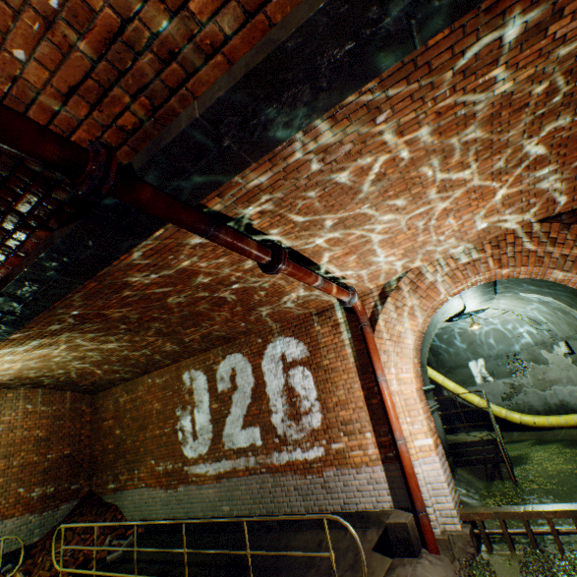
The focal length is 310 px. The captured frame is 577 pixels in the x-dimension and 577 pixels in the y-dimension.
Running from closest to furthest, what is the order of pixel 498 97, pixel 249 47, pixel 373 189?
pixel 249 47 → pixel 498 97 → pixel 373 189

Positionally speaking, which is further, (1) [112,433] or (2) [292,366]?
(1) [112,433]

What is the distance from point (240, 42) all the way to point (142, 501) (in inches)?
414

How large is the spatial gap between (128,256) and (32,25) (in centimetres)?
222

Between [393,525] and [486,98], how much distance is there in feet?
18.2

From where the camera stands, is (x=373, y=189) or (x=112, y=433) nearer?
(x=373, y=189)

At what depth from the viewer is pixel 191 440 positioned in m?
8.00

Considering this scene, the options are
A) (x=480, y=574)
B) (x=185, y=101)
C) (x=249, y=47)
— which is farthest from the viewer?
(x=480, y=574)

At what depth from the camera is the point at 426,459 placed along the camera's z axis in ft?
17.0

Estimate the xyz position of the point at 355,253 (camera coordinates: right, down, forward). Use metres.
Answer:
(1.11, -0.58, 5.24)

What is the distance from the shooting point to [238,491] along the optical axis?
692cm

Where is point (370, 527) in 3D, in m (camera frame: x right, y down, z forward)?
(1.37, 4.04, 5.26)

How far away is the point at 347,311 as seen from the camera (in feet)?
21.1

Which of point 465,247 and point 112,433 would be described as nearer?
point 465,247

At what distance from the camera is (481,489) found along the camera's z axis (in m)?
7.31

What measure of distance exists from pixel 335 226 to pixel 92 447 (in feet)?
36.2

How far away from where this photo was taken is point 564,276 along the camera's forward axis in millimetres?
4871

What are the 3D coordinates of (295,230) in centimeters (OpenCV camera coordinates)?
(9, -79, 431)

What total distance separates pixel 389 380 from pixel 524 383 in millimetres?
9894

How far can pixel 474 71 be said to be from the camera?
2.45m

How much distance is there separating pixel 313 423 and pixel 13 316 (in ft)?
17.0

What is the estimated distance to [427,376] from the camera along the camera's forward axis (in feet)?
32.9

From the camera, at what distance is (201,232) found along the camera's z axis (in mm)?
2840
